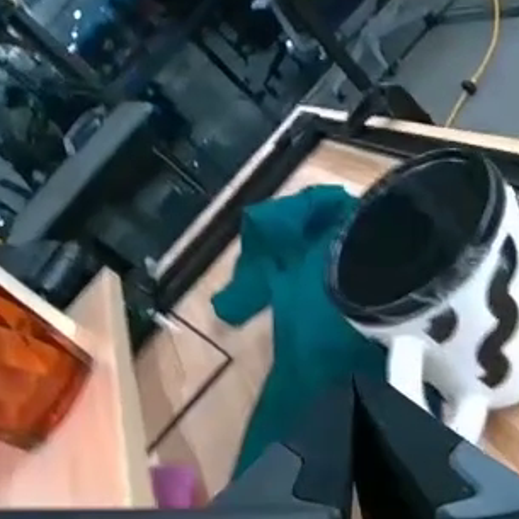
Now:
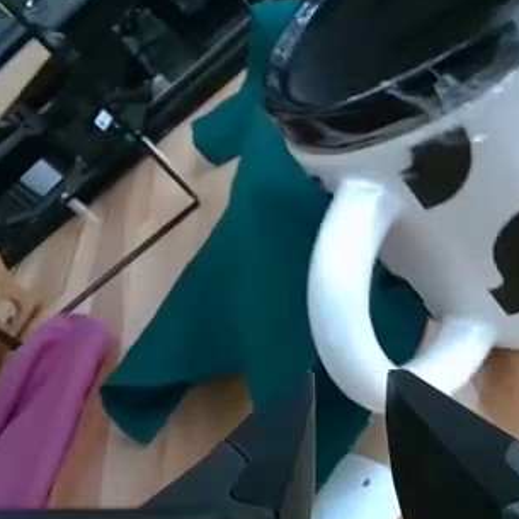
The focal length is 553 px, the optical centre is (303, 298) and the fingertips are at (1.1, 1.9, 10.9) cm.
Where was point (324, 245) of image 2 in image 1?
[392, 374]
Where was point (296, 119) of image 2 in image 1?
[365, 314]
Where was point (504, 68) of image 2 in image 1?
[463, 280]
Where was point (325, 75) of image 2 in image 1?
[368, 286]
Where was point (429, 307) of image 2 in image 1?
[444, 395]
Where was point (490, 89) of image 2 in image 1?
[459, 290]
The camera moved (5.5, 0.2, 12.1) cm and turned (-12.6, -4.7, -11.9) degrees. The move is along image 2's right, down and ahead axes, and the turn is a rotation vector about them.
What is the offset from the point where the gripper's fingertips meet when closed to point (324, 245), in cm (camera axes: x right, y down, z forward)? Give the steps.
Same point in image 1: (392, 374)
Lens distortion: small
Without the rotation = (392, 374) rotated by (12.6, 4.7, 11.9) degrees = (433, 274)
Shift in x = 433 − 324 = 109 px
Pixels from centre = 433 − 303 = 130 px
Depth = (focal length × move right − pixels from centre × move ahead) ÷ shift = (553 × 5.5 − 130 × 12.1) ÷ 109 = (3041.5 − 1573) ÷ 109 = 1468.5 ÷ 109 = 13.5 cm
Right of the camera = (x − centre x) × depth ÷ focal length = (324 − 303) × 13.5 ÷ 553 = 0.5 cm
Down from the camera = (y − centre y) × depth ÷ focal length = (245 − 298) × 13.5 ÷ 553 = -1.3 cm
From the fingertips = (right, down, depth) − fingertips = (0.5, -1.3, 13.5) − (1.1, 1.9, 10.9) = (-0.6, -3.2, 2.6) cm
Would closing now pinch that exact spot? no
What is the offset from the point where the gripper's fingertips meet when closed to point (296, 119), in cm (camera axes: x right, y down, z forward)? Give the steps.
Same point in image 1: (365, 314)
Lens distortion: small
Without the rotation = (365, 314) rotated by (12.6, 4.7, 11.9) degrees = (421, 209)
Shift in x = 421 − 296 = 125 px
Pixels from centre = 421 − 303 = 118 px
Depth = (focal length × move right − pixels from centre × move ahead) ÷ shift = (553 × 5.5 − 118 × 12.1) ÷ 125 = (3041.5 − 1427.8) ÷ 125 = 1613.7 ÷ 125 = 12.9 cm
Right of the camera = (x − centre x) × depth ÷ focal length = (296 − 303) × 12.9 ÷ 553 = -0.2 cm
Down from the camera = (y − centre y) × depth ÷ focal length = (119 − 298) × 12.9 ÷ 553 = -4.2 cm
From the fingertips = (right, down, depth) − fingertips = (-0.2, -4.2, 12.9) − (1.1, 1.9, 10.9) = (-1.3, -6.1, 2.0) cm
Would closing now pinch that exact spot? no
